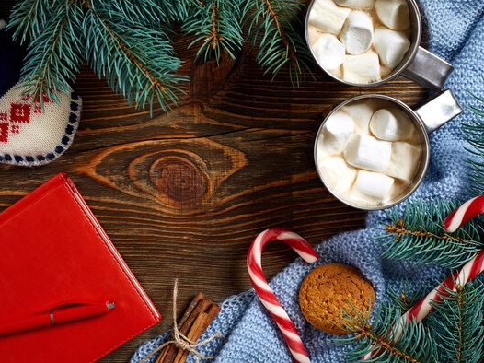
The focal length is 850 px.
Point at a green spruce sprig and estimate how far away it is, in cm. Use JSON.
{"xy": [432, 237], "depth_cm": 64.6}
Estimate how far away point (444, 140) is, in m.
0.72
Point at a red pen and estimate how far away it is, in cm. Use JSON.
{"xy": [38, 322], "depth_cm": 70.5}
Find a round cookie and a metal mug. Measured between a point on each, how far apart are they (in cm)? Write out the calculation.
Round cookie: at (334, 296), depth: about 71.2 cm
Metal mug: at (422, 126), depth: about 66.5 cm
Gap in the image plane: about 15.3 cm
Depth gap = 71.2 - 66.5 = 4.7 cm
Total distance = sqrt(gap in the image plane^2 + depth gap^2) = sqrt(15.3^2 + 4.7^2) = 16.0 cm
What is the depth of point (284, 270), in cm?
73.9
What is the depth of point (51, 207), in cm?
70.6
